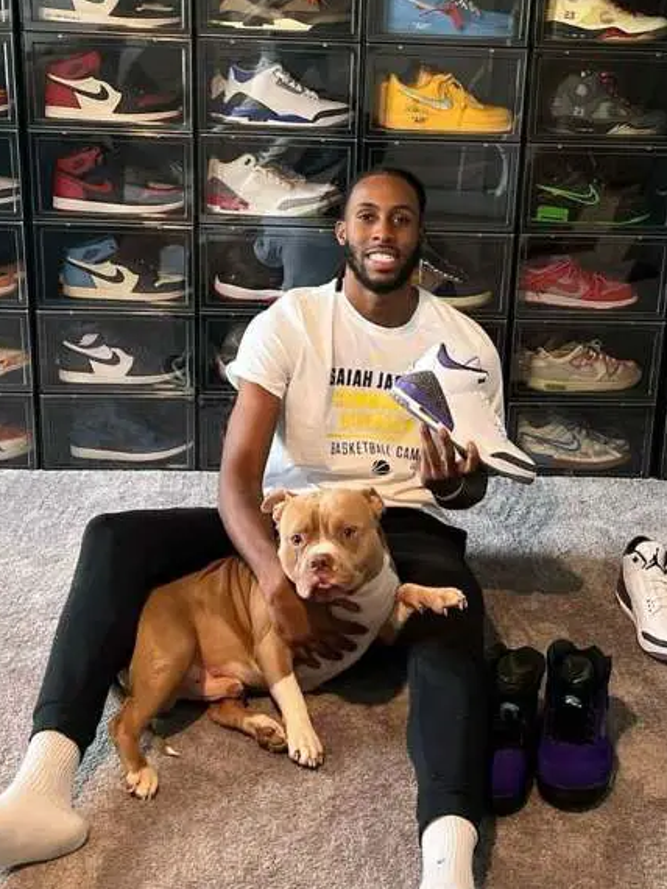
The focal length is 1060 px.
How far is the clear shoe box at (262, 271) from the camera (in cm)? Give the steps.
Edges: (201, 267), (341, 267)
Actual span across the view ≈ 37.8 cm
Span in the image = 341 − 201 = 140 px
Depth = focal length × actual span ÷ span in the image = 1060 × 37.8 ÷ 140 = 286.2 cm
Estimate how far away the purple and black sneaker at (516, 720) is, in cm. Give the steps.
Edges: (517, 647), (513, 814)
Actual span across the view ≈ 24.2 cm
Span in the image = √((517 − 513)² + (814 − 647)²) = 167 px
Depth = focal length × actual span ÷ span in the image = 1060 × 24.2 ÷ 167 = 153.6 cm
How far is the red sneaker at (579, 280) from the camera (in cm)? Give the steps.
Edges: (521, 280), (635, 290)
Actual span across the view ≈ 31.3 cm
Span in the image = √((635 − 521)² + (290 − 280)²) = 114 px
Depth = focal length × actual span ÷ span in the image = 1060 × 31.3 ÷ 114 = 291.0 cm
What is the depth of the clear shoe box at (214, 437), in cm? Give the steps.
Edges: (217, 395), (203, 470)
Actual span across the view ≈ 21.1 cm
Span in the image = √((217 − 203)² + (470 − 395)²) = 76 px
Depth = focal length × actual span ÷ span in the image = 1060 × 21.1 ÷ 76 = 294.3 cm
